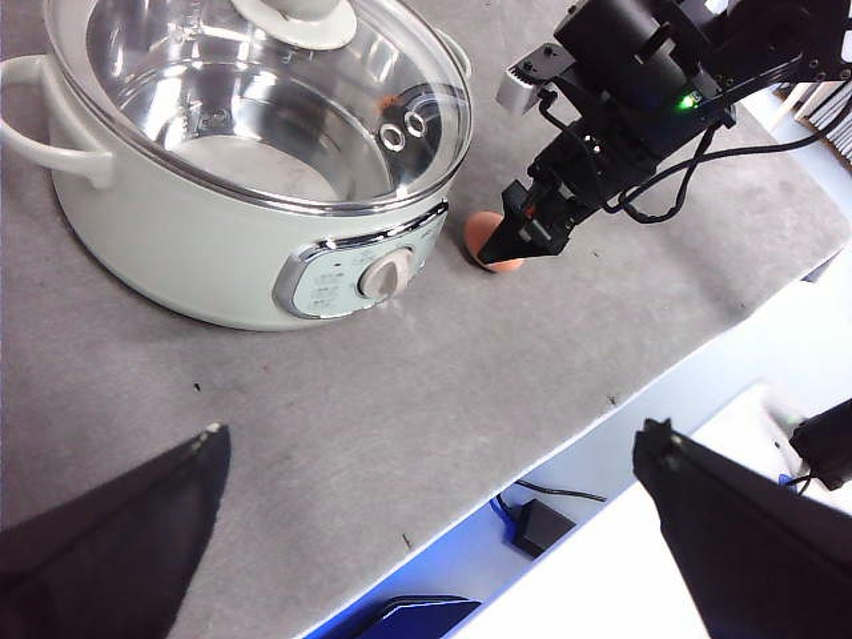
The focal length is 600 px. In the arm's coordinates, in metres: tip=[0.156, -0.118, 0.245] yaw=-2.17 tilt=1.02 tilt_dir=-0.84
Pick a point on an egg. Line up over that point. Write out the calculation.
Egg: pixel (481, 230)
Where the gripper would land: (267, 625)
Error right in the image ≈ 0.129 m
Error up in the image ≈ 0.308 m
Image right, in the arm's axes = (cos(yaw), sin(yaw)) = (cos(-2.17), sin(-2.17)) = (-0.564, -0.826)
Image up, in the arm's axes = (-sin(yaw), cos(yaw)) = (0.826, -0.564)
Move = error right · image right + error up · image up = 0.129 · (-0.564, -0.826) + 0.308 · (0.826, -0.564) = (0.182, -0.280) m
New position = tip + move = (0.156, -0.118) + (0.182, -0.280) = (0.338, -0.398) m
Length of the move = √(0.182² + (-0.280)²) = 0.334 m
Lined up already (within 0.02 m)? 0.334 ≥ 0.02, so no
